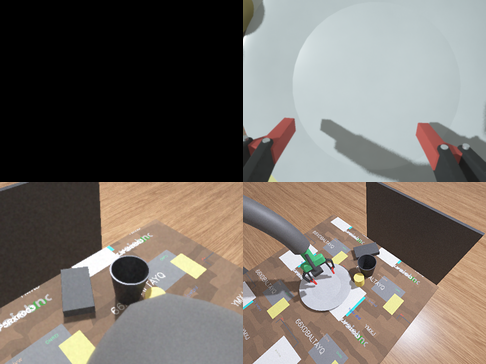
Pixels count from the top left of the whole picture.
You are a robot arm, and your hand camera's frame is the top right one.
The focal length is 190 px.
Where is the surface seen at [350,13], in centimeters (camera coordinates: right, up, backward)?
(-1.1, 6.5, -15.1)

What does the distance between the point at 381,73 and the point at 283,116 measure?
94 millimetres

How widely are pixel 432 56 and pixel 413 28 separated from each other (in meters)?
0.03

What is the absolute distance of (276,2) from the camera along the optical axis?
142mm

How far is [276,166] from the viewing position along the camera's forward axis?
0.509 feet

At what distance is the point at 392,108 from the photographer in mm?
156

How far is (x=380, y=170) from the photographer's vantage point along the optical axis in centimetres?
16.2

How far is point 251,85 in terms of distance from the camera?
15.1cm

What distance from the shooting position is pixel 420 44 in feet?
0.49

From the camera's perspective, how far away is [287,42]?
0.15m

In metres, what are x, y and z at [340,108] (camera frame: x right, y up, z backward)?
(-0.020, -0.015, -0.159)

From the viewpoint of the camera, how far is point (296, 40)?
0.15 meters

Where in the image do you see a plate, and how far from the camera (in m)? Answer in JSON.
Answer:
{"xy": [375, 80], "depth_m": 0.155}
